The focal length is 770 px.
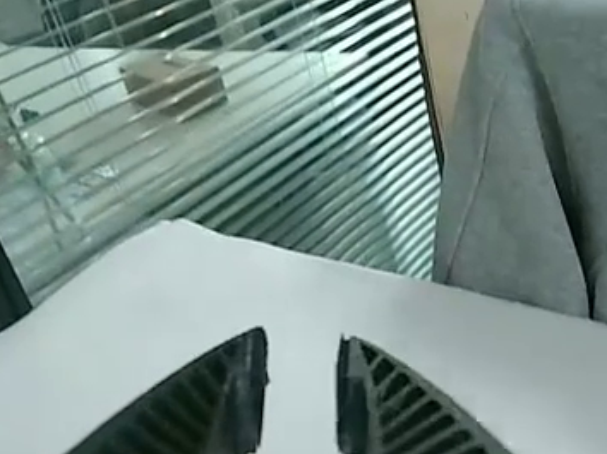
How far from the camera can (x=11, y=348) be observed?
70.3 cm

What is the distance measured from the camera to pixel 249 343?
0.412 feet

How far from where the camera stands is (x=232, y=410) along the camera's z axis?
11.7cm

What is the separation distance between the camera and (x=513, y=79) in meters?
0.454

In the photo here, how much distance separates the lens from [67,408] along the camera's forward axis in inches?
23.97

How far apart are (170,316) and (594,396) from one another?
35.9 centimetres

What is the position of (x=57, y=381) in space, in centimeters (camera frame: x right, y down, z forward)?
(-20.2, 12.7, 64.5)

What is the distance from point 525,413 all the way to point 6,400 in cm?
41.6

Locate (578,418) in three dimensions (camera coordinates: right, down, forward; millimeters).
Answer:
(168, 117, 468)

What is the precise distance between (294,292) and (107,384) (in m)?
0.167

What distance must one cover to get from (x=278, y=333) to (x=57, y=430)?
0.181 metres

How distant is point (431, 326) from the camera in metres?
0.569

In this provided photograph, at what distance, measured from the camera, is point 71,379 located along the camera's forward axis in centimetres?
64.1

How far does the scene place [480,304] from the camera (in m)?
0.576

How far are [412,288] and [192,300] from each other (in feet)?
0.658

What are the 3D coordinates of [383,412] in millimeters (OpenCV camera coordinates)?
(11, 26, 107)

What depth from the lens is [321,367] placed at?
56.3 centimetres

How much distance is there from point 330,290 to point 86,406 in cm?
21.2
